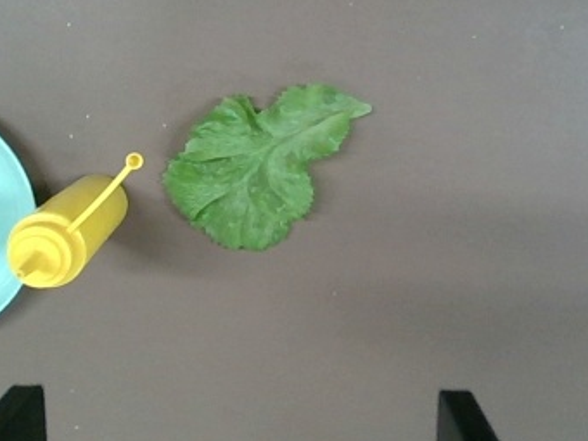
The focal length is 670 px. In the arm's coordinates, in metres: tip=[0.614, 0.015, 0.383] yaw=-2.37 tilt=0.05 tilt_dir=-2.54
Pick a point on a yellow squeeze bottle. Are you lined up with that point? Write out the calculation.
Yellow squeeze bottle: pixel (51, 246)
Spot straight below the gripper: (248, 179)
Gap right in the picture ~ -0.115 m
Gap up in the picture ~ -0.015 m
Picture right, in the arm's axes = (cos(yaw), sin(yaw)) = (cos(-2.37), sin(-2.37)) = (-0.717, -0.697)
Picture up, in the arm's axes = (-sin(yaw), cos(yaw)) = (0.697, -0.717)
Move = gap right * picture right + gap up * picture up = -0.115 * (-0.717, -0.697) + (-0.015) * (0.697, -0.717) = (0.072, 0.091) m
New position = tip + move = (0.614, 0.015) + (0.072, 0.091) = (0.686, 0.106) m
Distance to move = sqrt(0.072**2 + 0.091**2) = 0.116 m
Lined up (within 0.02 m)? 0.116 >= 0.02, so no
